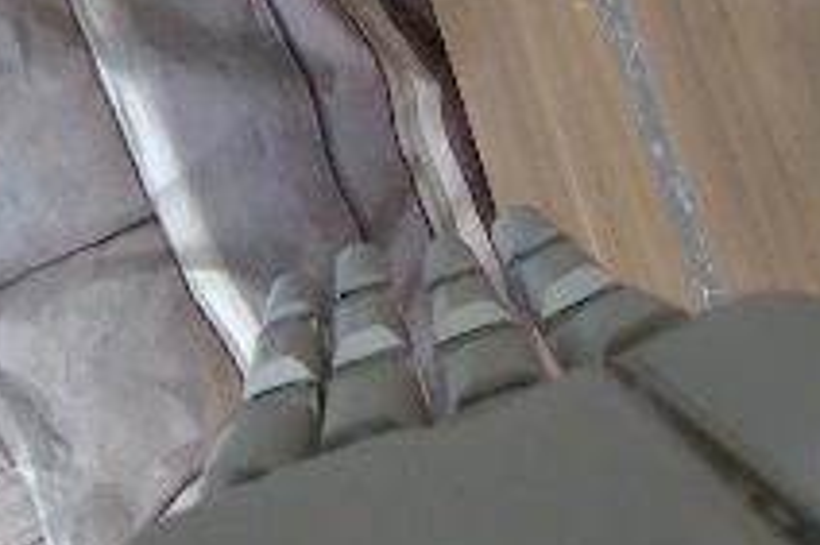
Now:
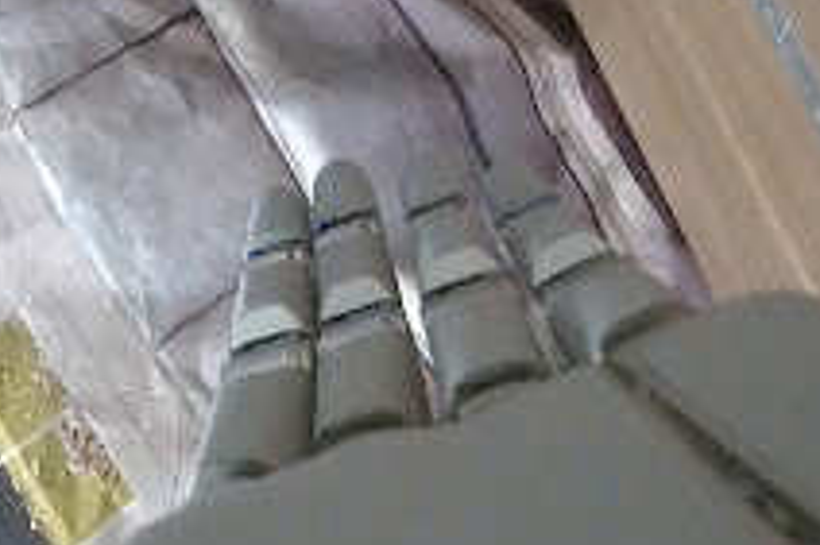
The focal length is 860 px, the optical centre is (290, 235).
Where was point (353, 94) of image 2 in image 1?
[207, 78]
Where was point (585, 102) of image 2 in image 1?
[445, 134]
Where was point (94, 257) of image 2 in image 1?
out of view
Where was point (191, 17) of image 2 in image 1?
out of view
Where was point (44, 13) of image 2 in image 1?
out of view
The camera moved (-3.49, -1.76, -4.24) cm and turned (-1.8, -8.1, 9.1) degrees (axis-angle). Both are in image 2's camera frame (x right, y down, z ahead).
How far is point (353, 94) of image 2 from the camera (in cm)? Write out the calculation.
In image 1: (207, 78)
Lens distortion: small, but non-square pixels can throw off triangulation
Estimated depth: about 58.4 cm
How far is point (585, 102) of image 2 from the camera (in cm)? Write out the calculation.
In image 1: (445, 134)
Lens distortion: small, but non-square pixels can throw off triangulation
Estimated depth: about 59.2 cm
